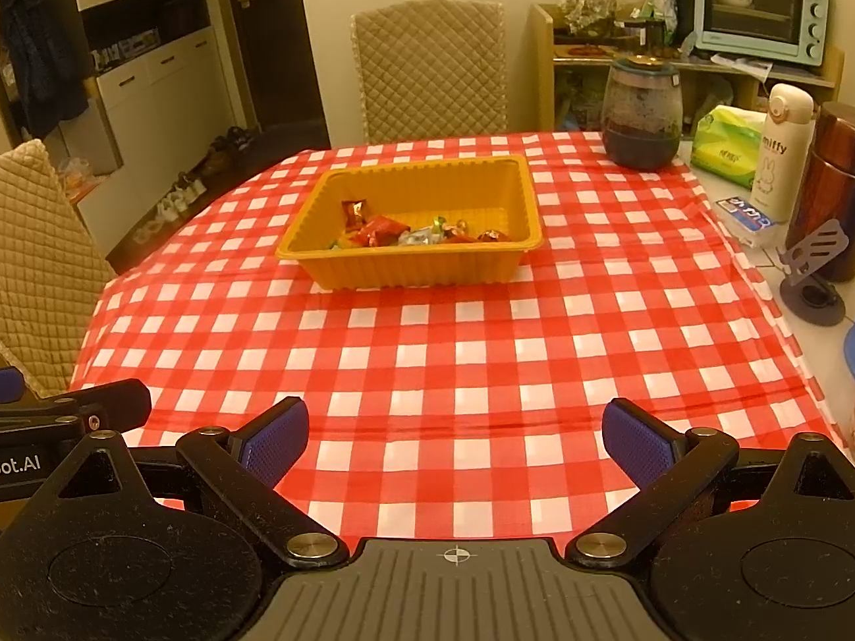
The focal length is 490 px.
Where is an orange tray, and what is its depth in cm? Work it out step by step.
Pixel: (527, 199)
Edges: (285, 230), (538, 217)
Size in the image = √((538 − 285)² + (230 − 217)²) = 253 px
Physical size ≈ 28.1 cm
Distance from the camera = focal length × physical size / size in the image = 490 × 28.1 / 253 = 54.4 cm
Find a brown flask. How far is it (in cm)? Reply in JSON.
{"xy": [850, 186], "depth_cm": 41.5}
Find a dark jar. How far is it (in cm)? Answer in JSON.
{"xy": [642, 113], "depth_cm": 66.0}
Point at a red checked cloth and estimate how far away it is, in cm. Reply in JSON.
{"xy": [458, 344], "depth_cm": 46.8}
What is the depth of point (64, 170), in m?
1.83
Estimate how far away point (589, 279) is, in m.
0.52
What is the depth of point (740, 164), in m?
0.66
